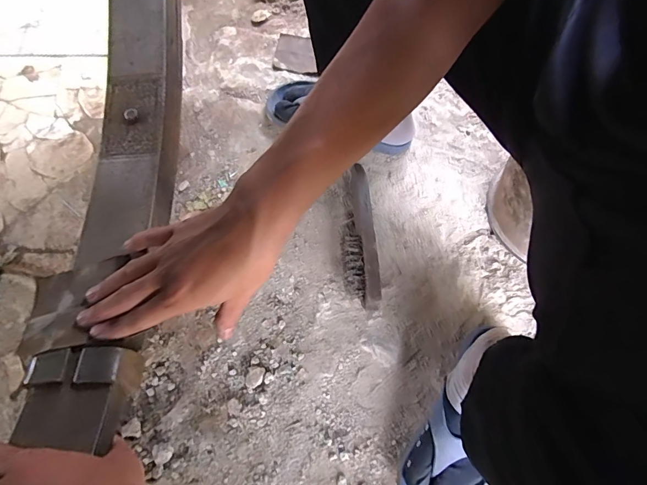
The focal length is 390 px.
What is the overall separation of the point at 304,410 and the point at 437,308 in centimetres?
24.1

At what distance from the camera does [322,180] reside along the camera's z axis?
0.933 feet

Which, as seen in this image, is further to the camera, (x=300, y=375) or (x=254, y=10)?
(x=254, y=10)

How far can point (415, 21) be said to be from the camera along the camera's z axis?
265 millimetres

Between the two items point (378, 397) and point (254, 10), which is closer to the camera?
point (378, 397)

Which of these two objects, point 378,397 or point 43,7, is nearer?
point 378,397

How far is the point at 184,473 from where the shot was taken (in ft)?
1.672

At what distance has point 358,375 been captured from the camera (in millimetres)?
552

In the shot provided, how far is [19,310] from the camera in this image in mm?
626

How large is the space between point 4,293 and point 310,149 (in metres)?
0.612

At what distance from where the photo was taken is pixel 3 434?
0.559 metres

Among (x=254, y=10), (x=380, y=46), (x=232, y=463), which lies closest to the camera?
(x=380, y=46)

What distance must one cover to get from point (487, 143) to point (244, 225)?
0.549 m

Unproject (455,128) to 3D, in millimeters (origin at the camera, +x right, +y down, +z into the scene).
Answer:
(242, -207, 680)

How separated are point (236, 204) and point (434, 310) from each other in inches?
15.28

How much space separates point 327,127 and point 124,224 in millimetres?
227

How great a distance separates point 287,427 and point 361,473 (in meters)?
0.117

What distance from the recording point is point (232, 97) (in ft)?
2.321

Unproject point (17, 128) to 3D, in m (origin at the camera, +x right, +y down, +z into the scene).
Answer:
(-0.547, -0.206, 0.752)

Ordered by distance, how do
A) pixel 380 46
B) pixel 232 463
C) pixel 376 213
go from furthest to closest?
pixel 376 213 > pixel 232 463 > pixel 380 46

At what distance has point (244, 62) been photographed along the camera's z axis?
738mm

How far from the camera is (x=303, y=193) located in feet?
0.918

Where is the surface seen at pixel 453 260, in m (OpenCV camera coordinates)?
(0.209, 0.029, 0.597)
